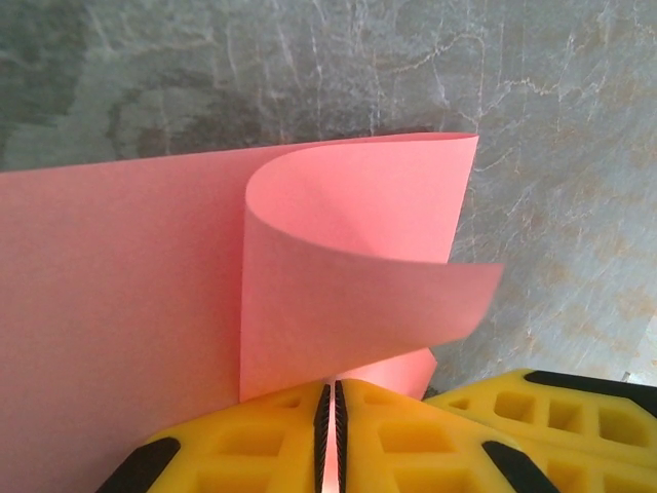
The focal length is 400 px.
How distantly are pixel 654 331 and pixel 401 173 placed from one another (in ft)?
2.259

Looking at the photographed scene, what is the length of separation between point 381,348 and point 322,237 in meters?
0.038

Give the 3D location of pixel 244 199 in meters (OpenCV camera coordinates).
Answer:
(-0.012, -0.007, 0.062)

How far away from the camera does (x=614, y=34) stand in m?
0.127

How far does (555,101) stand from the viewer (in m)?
0.118

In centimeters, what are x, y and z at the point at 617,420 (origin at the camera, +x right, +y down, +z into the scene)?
(7.5, 4.4, 10.3)

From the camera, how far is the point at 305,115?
63 millimetres

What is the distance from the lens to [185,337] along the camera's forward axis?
6.4cm

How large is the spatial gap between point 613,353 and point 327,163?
454 millimetres

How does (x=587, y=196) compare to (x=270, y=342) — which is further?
(x=587, y=196)

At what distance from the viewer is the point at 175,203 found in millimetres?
55

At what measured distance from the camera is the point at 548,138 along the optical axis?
12.3 cm

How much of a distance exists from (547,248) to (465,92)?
0.097m

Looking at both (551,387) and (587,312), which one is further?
(587,312)

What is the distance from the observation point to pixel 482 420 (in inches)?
4.30

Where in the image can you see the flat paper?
[114,309]

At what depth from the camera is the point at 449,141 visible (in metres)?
0.085

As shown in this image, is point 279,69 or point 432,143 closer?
point 279,69
